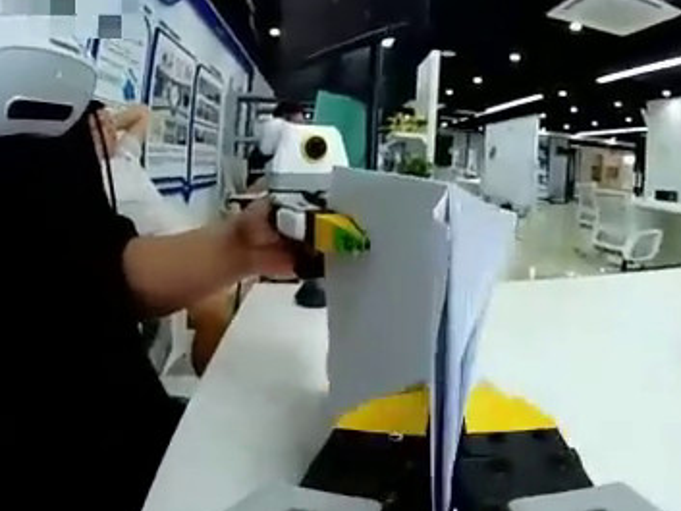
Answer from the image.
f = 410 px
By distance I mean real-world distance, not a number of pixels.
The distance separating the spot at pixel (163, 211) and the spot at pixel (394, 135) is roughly 2.5 meters.
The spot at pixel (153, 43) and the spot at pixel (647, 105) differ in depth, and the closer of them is the spot at pixel (153, 43).
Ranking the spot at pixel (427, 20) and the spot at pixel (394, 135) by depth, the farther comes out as the spot at pixel (394, 135).
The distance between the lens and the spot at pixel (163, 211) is 1.5 meters.
